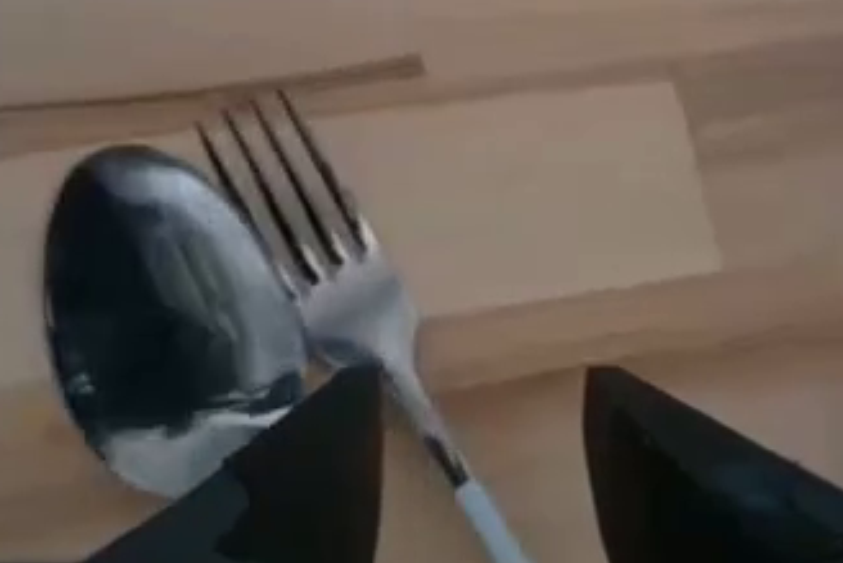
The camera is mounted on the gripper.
Operator: Determine the axial distance between the fingertips and the fork at 361,317. [cm]
Robot: 4.6 centimetres more.
Operator: Lateral offset, tool tip to the fork at 361,317? [cm]
Robot: Roughly 2.1 centimetres left for the fork at 361,317.
Operator: can u tell if the spoon at 163,327 is left or right of gripper
Robot: Looks like left.
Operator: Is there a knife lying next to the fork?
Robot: No, just a spoon.
Operator: From this vantage point, how far off is the spoon at 163,327? [cm]
Robot: The camera is 13.3 centimetres from the spoon at 163,327.
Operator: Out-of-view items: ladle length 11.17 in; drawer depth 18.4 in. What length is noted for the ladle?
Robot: 11.17 in
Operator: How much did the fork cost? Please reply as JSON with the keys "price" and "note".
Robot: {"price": null, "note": "The photo can't show what the fork cost."}
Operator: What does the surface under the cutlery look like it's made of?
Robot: Wood.
